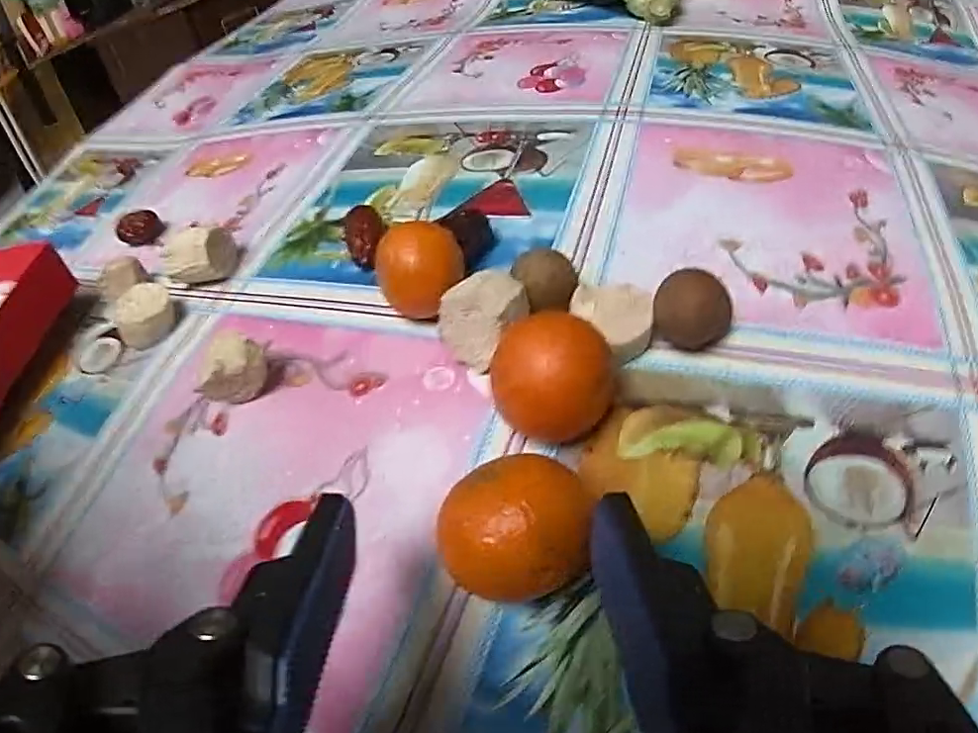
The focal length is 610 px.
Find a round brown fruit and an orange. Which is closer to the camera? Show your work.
Round brown fruit: pixel (693, 311), depth: about 16.5 cm
Orange: pixel (517, 520), depth: about 11.9 cm
Comparison: 11.9 < 16.5
Answer: orange
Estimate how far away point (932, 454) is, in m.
0.13
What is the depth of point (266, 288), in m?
0.24
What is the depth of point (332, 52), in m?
0.45
